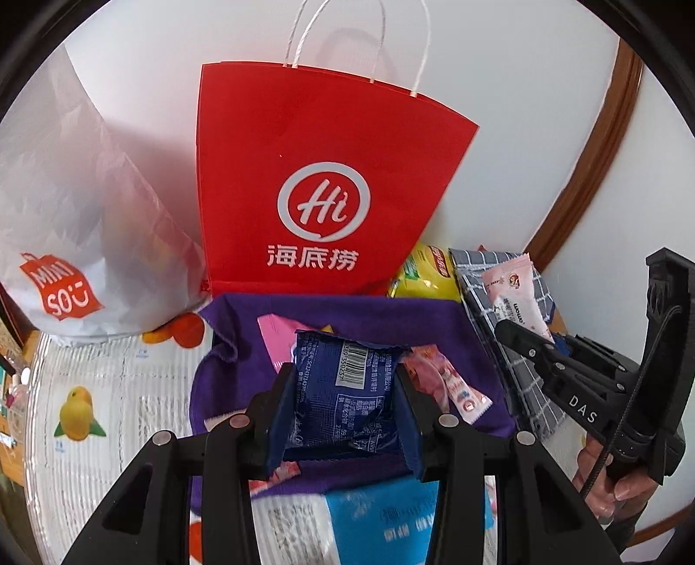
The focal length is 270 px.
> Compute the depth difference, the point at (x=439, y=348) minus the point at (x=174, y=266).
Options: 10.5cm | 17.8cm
10.5cm
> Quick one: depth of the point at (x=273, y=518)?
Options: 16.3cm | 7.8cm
16.3cm
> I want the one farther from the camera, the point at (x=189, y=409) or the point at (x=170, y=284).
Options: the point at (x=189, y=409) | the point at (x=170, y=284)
the point at (x=170, y=284)
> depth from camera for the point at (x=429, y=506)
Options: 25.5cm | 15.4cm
15.4cm
